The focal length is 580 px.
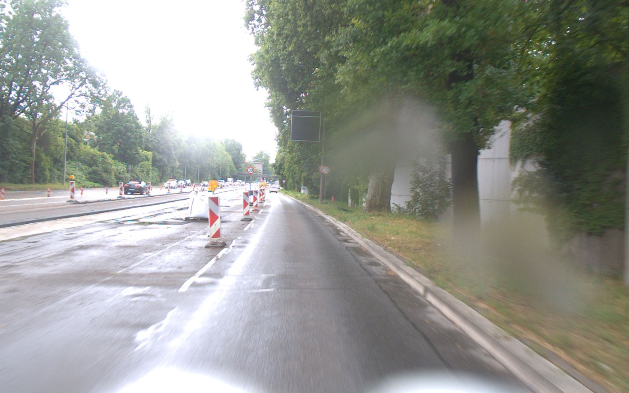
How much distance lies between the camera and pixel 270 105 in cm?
5421

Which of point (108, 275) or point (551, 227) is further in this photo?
point (551, 227)

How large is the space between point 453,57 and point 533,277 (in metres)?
5.04

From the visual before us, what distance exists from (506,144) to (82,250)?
15.4 m

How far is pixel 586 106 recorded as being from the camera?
1316cm

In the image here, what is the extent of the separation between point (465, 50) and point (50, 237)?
39.1 ft

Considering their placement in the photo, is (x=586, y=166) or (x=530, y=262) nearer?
(x=530, y=262)

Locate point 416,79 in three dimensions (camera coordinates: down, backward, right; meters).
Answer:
(-2.39, -12.36, 2.17)

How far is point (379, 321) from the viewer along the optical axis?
263 inches

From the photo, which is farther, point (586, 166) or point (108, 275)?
point (586, 166)

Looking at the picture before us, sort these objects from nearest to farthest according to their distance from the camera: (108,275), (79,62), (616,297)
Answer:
(616,297), (108,275), (79,62)

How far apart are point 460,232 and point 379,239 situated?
2374 millimetres

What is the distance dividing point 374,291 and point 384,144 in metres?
18.8

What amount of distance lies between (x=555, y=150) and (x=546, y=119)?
2.46 feet

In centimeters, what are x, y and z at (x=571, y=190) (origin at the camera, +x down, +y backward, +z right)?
(-13, -1368, 606)

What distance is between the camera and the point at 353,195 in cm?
4448

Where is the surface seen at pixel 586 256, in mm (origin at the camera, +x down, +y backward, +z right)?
(1302, -13221, 6187)

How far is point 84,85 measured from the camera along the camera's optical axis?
55991mm

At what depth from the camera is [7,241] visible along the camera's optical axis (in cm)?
1467

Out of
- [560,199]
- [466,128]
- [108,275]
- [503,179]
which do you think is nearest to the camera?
[108,275]

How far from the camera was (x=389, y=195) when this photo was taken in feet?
105

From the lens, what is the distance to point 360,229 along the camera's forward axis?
1857 centimetres

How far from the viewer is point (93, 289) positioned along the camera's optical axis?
8457 mm
